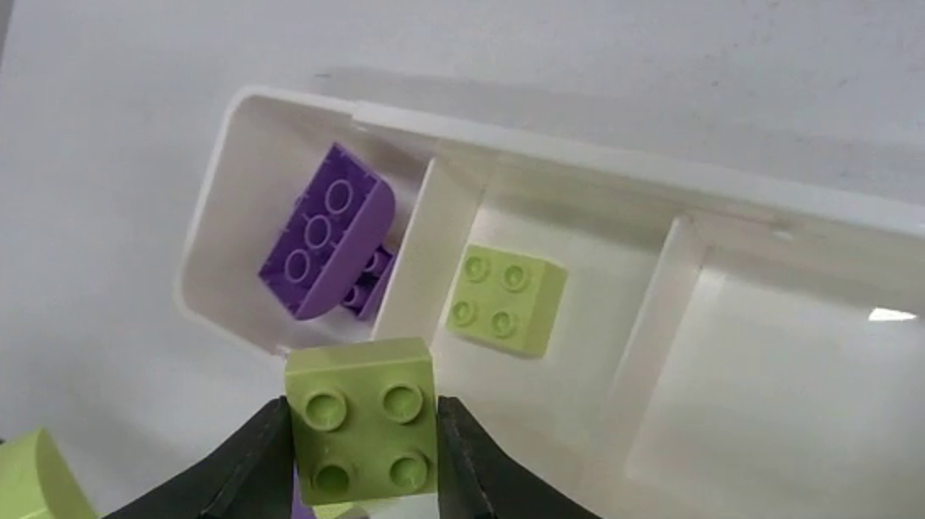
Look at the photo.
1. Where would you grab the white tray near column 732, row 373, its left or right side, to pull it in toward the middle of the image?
Left.
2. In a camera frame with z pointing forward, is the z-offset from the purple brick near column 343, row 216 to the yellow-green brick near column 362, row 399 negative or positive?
Negative.
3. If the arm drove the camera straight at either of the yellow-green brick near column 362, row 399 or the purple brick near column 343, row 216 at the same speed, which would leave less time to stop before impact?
The yellow-green brick.
